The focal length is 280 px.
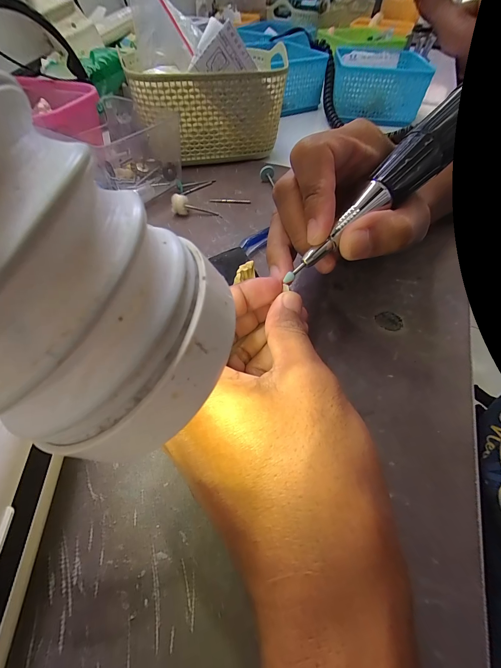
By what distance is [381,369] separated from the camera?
175mm

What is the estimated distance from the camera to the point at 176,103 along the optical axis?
27.3 cm

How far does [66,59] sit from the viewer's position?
33.5 cm

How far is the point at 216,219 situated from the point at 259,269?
8.0cm

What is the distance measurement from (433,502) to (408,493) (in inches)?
0.44

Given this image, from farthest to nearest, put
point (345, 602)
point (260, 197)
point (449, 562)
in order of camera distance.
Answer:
1. point (260, 197)
2. point (449, 562)
3. point (345, 602)

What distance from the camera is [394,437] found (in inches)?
5.93

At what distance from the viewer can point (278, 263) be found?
153 millimetres

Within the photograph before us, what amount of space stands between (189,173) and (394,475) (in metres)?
0.346

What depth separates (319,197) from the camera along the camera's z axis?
134 millimetres

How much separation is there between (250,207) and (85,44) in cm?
37.6

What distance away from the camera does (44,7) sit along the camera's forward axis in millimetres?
351

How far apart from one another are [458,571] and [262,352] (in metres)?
0.127

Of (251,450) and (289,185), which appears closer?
(251,450)

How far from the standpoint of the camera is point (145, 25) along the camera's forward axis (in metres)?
0.277

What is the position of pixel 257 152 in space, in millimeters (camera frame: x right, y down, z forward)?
(8, -218, 334)

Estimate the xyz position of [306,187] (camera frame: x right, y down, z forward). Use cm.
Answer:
(2.8, -7.2, 13.7)

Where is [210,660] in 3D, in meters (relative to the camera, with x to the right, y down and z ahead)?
(-0.015, 0.118, 0.101)

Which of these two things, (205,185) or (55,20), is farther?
(55,20)

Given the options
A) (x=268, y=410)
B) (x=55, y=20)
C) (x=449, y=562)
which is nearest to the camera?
(x=268, y=410)

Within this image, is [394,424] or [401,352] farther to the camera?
[401,352]

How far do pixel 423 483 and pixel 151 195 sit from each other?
0.316 metres

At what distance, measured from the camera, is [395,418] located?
15.6 centimetres
